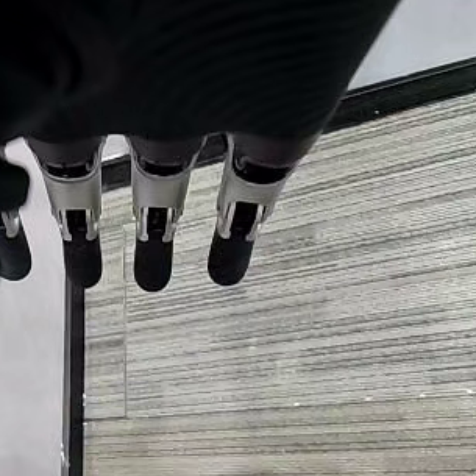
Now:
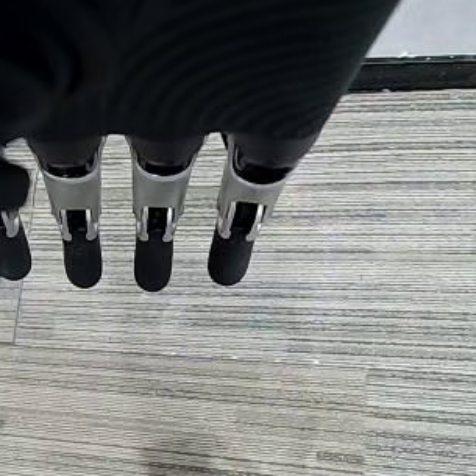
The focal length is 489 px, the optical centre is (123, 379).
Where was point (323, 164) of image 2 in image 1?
[427, 177]
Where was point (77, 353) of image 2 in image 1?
[192, 419]
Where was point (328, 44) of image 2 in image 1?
on the gripper
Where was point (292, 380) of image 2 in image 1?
[445, 415]
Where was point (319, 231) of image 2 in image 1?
[438, 247]
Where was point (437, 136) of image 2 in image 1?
out of view
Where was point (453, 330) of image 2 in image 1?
out of view
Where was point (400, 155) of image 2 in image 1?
out of view
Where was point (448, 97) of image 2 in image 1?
out of view
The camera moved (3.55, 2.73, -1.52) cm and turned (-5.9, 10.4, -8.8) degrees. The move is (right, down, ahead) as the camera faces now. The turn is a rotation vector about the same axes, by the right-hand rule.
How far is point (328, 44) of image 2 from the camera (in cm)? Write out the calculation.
In image 1: it moves with the camera, so can't triangulate
Depth ≈ 7.5 cm
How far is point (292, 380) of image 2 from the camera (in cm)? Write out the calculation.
In image 1: (445, 415)
Lens distortion: small
Corrected for the turn = (445, 415) rotated by (5.9, -10.4, 8.8) degrees = (324, 401)
Parallax in x = 324 − 292 = 32 px
Pixels from centre = 324 − 123 = 201 px
Depth = (focal length × move right − pixels from centre × move ahead) / parallax = (489 × 3.55 − 201 × (-1.52)) / 32 = (1735.95 − (-305.52)) / 32 = 2041.47 / 32 = 63.8 cm
